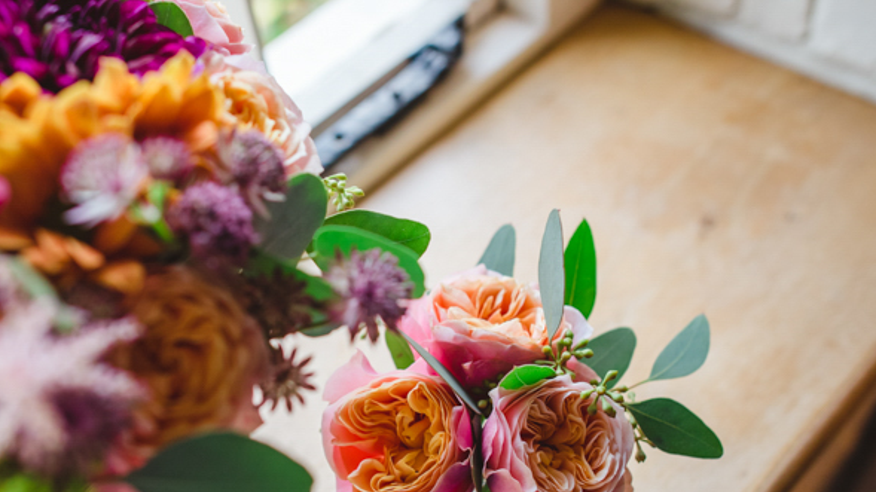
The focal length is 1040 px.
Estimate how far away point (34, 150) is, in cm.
30.6
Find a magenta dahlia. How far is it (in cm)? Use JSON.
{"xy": [54, 23], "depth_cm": 34.7}
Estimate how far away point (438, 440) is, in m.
0.433
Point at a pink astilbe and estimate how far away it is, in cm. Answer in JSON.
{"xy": [23, 379], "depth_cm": 27.5}
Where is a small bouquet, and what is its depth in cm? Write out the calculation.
Location: (507, 408)
Edge pixels: (329, 458), (707, 351)
Size in pixels = sqrt((707 - 329)^2 + (458 - 351)^2) = 393 px
Real size: about 16.7 cm
Depth = focal length * real size / size in pixels = 1040 * 16.7 / 393 = 44.2 cm
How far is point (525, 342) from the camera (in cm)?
43.5
